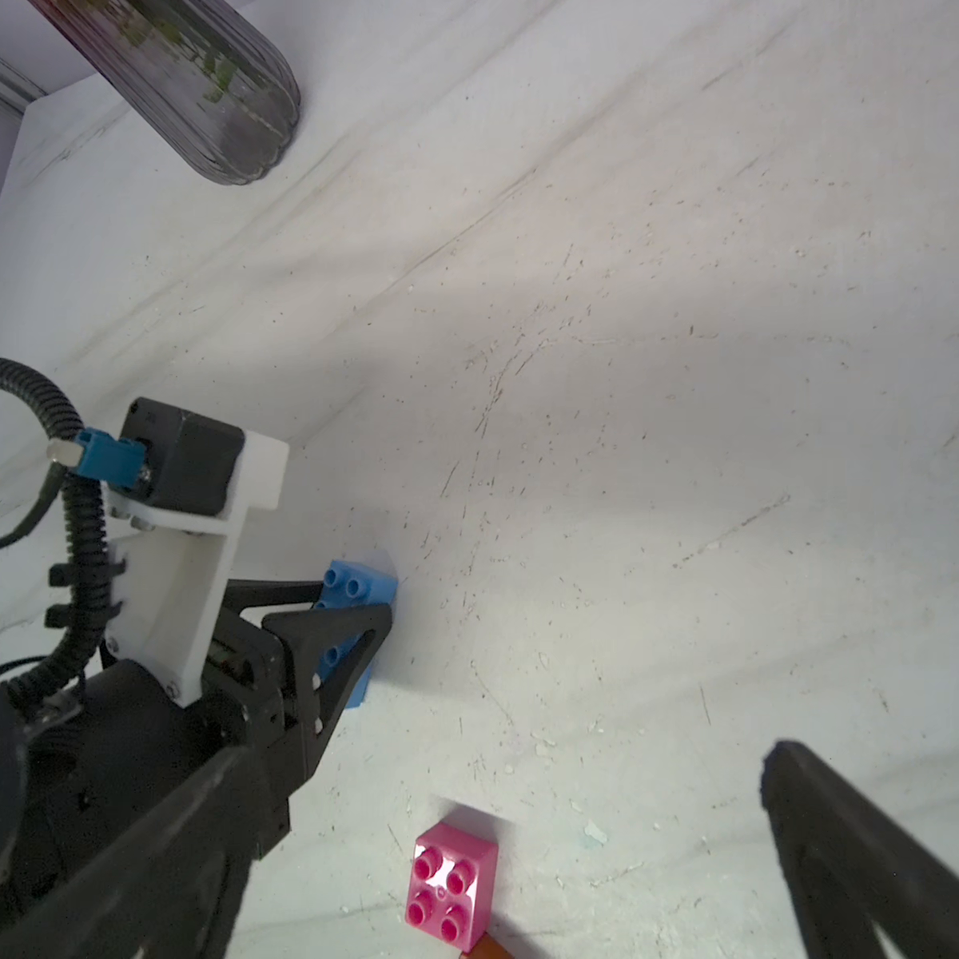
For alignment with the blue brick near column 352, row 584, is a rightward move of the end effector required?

No

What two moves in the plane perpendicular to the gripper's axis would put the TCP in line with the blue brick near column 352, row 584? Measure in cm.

Left: 8.2 cm, then down: 8.8 cm

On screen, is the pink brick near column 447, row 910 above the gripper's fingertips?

No

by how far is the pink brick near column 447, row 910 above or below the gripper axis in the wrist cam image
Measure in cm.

Down: 16.6 cm

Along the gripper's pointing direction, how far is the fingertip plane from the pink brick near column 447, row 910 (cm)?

6.2 cm

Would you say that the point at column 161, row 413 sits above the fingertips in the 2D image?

Yes

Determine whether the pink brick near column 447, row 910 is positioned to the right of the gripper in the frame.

No

